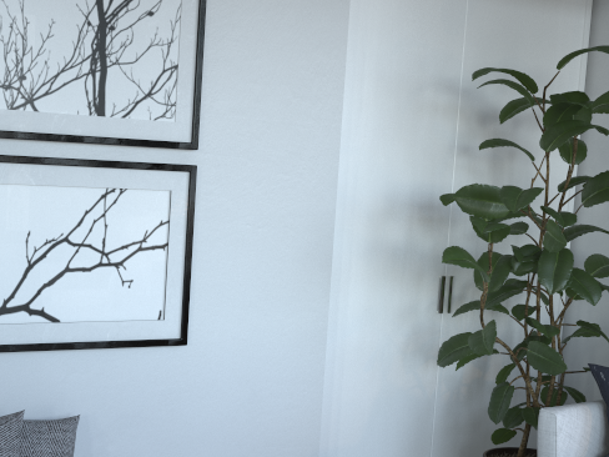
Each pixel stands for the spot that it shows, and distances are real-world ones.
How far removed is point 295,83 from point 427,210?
75cm

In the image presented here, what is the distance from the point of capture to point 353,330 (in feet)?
12.1

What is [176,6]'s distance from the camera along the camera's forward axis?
3.08 meters

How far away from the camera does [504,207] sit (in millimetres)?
3357

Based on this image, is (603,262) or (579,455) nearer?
(579,455)

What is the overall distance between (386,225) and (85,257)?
1136 mm

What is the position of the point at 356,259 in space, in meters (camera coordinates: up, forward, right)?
(-0.10, 3.66, 0.17)

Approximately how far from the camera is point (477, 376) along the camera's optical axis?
401 centimetres

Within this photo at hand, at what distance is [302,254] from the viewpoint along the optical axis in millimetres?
3413

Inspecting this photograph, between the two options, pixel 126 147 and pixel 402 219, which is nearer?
pixel 126 147

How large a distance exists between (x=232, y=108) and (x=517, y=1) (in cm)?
127

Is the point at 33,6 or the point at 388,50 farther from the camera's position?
the point at 388,50

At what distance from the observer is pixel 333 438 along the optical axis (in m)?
3.67

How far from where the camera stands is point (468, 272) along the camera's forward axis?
3939 millimetres

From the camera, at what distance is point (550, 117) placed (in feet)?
11.4

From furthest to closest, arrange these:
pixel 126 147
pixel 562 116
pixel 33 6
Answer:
pixel 562 116 > pixel 126 147 > pixel 33 6

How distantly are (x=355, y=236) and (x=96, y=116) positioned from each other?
1.04 meters

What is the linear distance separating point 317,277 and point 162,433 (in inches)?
27.0

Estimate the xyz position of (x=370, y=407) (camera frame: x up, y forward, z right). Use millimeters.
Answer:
(-606, 3748, 220)

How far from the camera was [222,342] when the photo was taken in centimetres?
328

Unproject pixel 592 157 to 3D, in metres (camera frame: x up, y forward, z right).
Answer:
(0.26, 4.15, 1.05)

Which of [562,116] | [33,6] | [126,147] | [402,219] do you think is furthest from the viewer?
[402,219]

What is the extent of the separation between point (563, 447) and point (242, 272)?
104 cm
